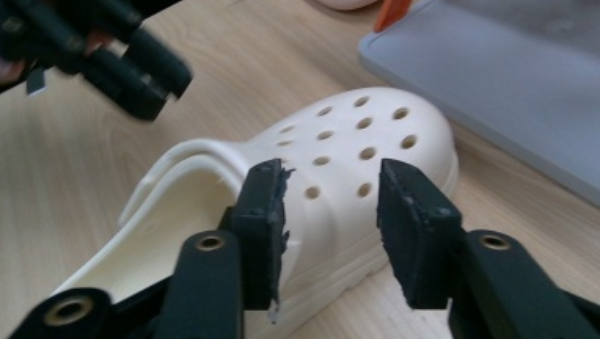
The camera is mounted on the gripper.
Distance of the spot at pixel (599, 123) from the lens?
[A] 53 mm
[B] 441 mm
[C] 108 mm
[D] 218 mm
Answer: [D] 218 mm
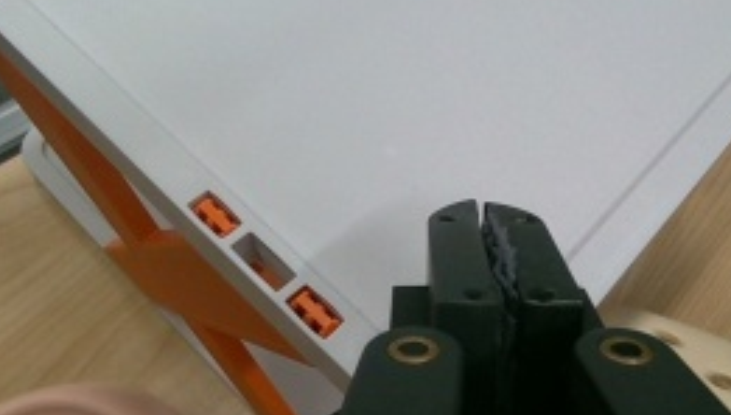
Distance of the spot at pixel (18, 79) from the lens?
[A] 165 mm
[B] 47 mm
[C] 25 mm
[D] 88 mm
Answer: [A] 165 mm
